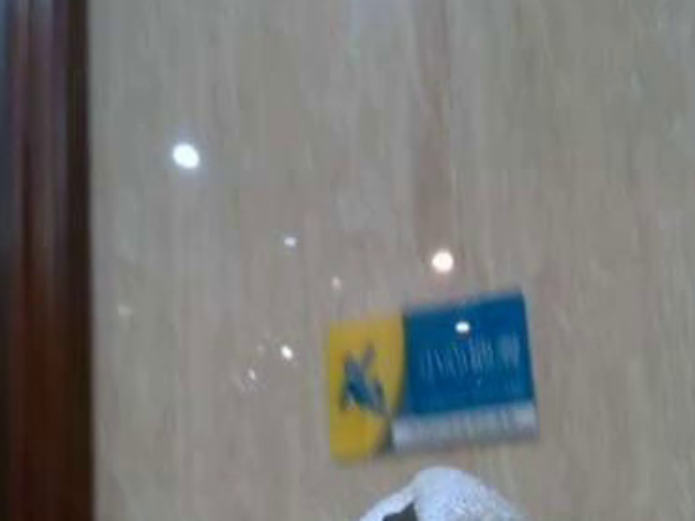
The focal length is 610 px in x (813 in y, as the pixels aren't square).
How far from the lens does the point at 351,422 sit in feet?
1.147

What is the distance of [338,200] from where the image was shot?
1.232ft

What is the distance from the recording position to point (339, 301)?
0.364 meters

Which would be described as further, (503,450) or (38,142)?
(38,142)

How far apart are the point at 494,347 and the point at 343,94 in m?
0.149

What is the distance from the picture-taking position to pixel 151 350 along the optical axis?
0.391m

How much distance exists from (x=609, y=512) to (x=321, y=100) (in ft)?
0.808

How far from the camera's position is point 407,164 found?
0.368 metres

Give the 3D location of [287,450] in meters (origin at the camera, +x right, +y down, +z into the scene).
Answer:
(-0.035, 0.084, 0.357)

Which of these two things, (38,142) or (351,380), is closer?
(351,380)

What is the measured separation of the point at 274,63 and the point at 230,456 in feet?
0.612

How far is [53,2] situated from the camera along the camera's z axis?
437 millimetres

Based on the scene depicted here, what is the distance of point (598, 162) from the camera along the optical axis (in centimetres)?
33.9

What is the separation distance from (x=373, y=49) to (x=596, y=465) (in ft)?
0.740

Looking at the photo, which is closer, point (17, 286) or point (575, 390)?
point (575, 390)

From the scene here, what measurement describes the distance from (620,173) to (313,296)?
183 mm

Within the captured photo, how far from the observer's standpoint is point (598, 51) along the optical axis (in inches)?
13.78

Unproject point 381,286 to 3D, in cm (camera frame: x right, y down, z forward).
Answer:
(2.1, 1.2, 35.9)

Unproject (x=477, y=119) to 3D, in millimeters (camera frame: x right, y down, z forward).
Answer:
(77, -62, 361)

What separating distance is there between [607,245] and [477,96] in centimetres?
10.0

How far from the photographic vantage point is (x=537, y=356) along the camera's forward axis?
0.328 m
